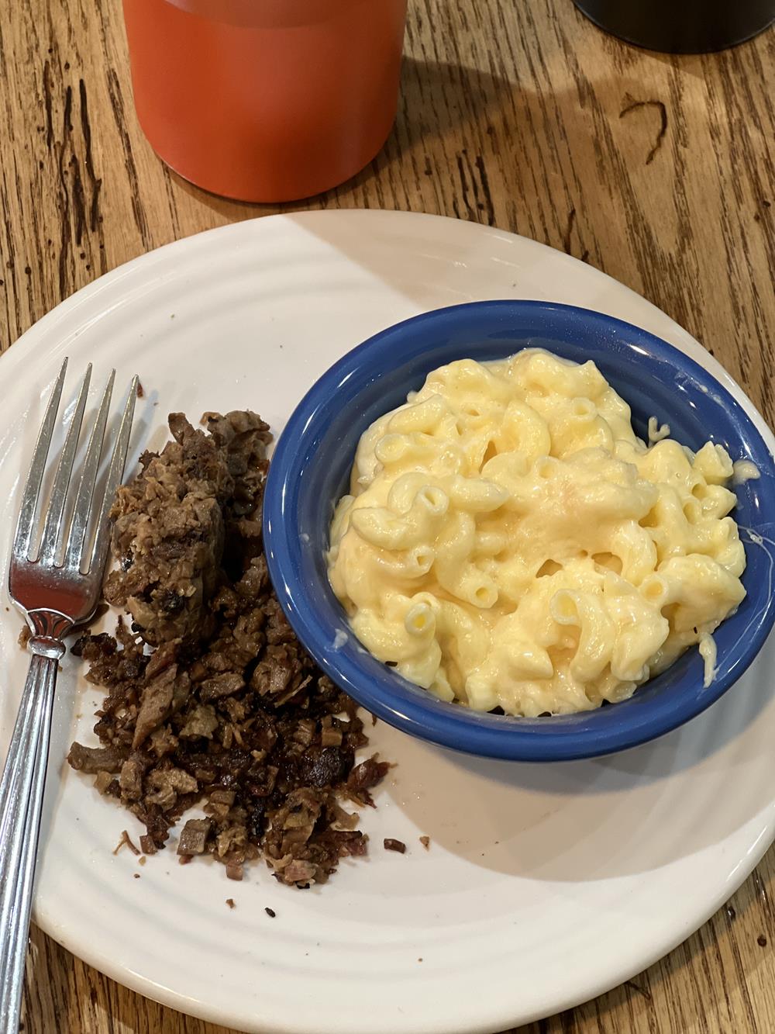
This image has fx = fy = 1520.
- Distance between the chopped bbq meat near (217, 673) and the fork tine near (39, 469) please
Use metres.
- 0.076 metres.
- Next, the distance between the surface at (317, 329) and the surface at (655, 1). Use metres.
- 0.170 metres.
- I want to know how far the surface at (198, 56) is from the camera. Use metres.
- 0.423 metres.
